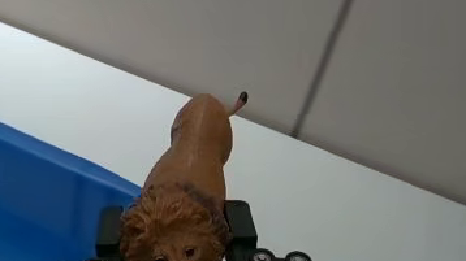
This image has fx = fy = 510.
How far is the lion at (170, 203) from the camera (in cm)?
15.6
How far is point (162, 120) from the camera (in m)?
0.51
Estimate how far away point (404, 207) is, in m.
0.45
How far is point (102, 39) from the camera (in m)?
0.57
